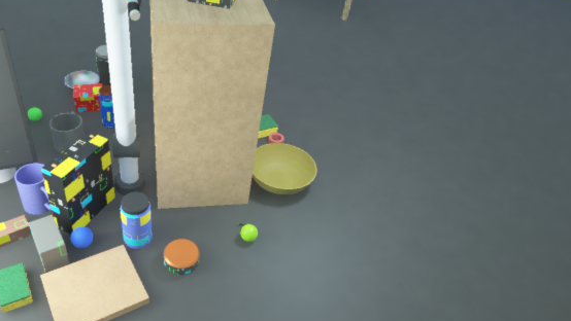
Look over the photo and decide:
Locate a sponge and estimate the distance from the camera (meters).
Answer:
[12, 287], 0.929 meters

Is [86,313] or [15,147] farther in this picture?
[15,147]

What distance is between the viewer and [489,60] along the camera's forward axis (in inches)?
85.79

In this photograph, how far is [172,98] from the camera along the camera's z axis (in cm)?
98.2

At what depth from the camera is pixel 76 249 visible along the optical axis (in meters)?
1.060

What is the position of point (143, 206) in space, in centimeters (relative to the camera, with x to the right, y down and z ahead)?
(-32.3, 10.5, 102.1)

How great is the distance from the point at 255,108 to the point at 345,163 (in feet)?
1.646

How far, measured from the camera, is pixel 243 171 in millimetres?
1182

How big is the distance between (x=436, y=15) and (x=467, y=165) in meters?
1.240

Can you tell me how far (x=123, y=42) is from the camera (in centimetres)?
93.5

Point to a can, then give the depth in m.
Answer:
[106,106], 1.353 m

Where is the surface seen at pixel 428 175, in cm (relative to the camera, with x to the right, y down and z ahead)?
(43.5, 4.5, 148.7)

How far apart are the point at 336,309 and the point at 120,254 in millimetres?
514

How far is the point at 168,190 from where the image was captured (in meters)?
1.165

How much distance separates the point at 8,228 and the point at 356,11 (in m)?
1.949

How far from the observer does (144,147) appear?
1372 mm

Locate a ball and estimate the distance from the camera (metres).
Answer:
(81,237), 1.036 metres

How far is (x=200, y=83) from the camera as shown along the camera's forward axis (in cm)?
97.6
